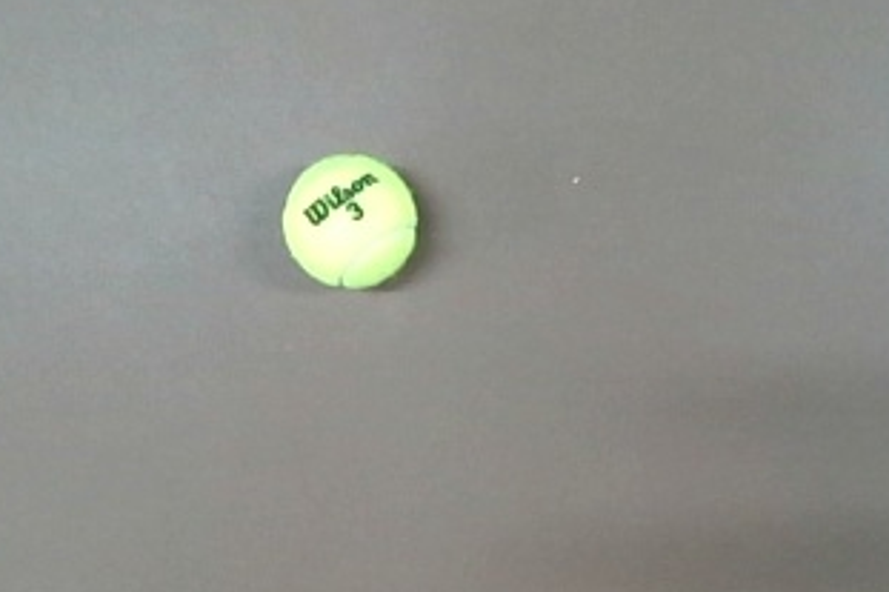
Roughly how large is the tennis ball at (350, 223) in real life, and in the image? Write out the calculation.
Physical size ≈ 6.5 cm
Endpoints: (350, 155), (350, 287)
Size in pixels = 287 − 155 = 132 px
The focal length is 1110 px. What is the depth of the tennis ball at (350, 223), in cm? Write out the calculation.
Depth = focal length × physical size ÷ size in pixels = 1110 × 6.5 ÷ 132 = 54.7 cm
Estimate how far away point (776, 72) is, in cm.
59.3
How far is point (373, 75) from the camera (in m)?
0.595
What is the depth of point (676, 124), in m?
0.598
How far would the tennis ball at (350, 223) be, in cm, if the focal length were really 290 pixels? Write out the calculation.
Depth = focal length × physical size ÷ size in pixels = 290 × 6.5 ÷ 132 = 14.3 cm
